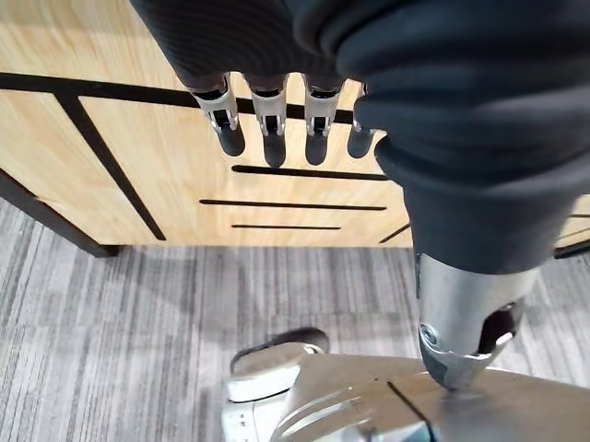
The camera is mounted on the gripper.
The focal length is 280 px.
(1) What depth does the camera see the spot at pixel (307, 231) at? Answer in a sentence.
Solution: The spot at pixel (307, 231) appears at a camera distance of 58.8 cm.
(2) So how far away from us is the spot at pixel (356, 75) in this picture? Answer in a sentence.
Solution: The depth of the spot at pixel (356, 75) is 6.7 cm.
(3) how far away is the spot at pixel (36, 238) from the camera in this shot
Answer in a sentence.
Solution: The camera sees the spot at pixel (36, 238) at a depth of 59.2 cm.
(4) Please estimate how far the spot at pixel (199, 286) lies from the spot at pixel (543, 371). Answer in a sentence.
Solution: The segment joining the spot at pixel (199, 286) and the spot at pixel (543, 371) has a length of 89.6 cm.
(5) Based on this photo, what's the distance between the spot at pixel (356, 75) and the spot at pixel (36, 238)? Answer in a sentence.
Solution: Between the spot at pixel (356, 75) and the spot at pixel (36, 238), the distance is 78.4 cm.
